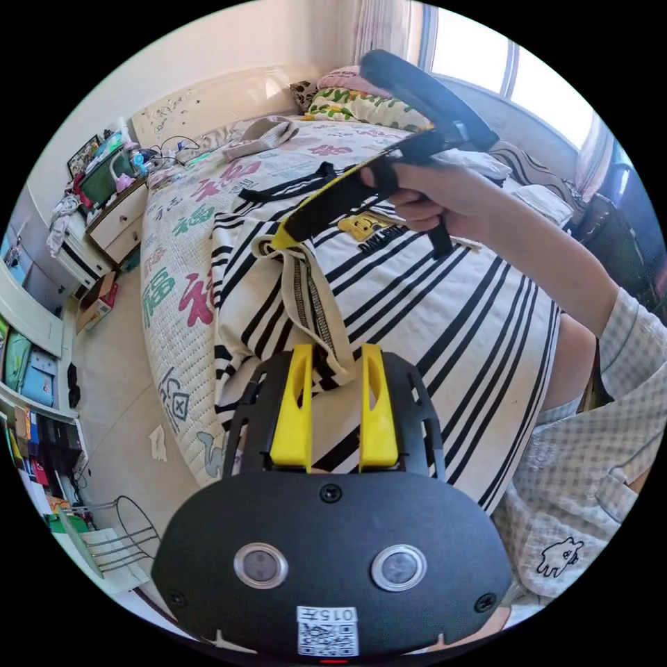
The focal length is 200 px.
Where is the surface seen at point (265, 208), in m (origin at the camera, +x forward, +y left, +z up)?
(0.282, 0.128, 0.230)

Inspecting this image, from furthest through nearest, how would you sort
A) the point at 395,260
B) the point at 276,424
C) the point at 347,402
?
the point at 395,260 → the point at 347,402 → the point at 276,424

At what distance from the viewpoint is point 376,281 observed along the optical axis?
9.29 inches

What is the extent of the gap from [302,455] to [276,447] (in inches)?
0.41

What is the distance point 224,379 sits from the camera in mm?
180

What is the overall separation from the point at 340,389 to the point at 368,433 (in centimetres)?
11.6

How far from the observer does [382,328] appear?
0.212 m

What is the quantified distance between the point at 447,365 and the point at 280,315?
19.0 cm

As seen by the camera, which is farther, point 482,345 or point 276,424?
point 482,345

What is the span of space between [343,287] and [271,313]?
0.299 feet

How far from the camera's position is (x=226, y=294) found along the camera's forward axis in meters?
0.215

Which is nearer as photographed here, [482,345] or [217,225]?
[482,345]

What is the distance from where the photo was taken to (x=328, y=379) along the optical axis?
176mm

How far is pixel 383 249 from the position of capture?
258 millimetres

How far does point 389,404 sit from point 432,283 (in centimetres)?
21.6

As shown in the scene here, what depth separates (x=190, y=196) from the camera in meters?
0.377

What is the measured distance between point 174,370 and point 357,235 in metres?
0.311

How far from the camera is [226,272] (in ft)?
0.756

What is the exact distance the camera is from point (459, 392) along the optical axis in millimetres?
183

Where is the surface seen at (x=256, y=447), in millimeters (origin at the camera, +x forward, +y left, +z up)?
(62, 30, -39)

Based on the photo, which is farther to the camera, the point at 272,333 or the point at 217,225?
the point at 217,225

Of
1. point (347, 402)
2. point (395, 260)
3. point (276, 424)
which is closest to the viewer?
point (276, 424)

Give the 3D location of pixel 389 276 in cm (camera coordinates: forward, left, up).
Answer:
(23.9, -6.5, 8.1)
